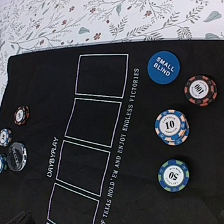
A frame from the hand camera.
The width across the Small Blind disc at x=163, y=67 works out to 4.8cm.
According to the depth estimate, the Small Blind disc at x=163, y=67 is 30.7cm from the camera.
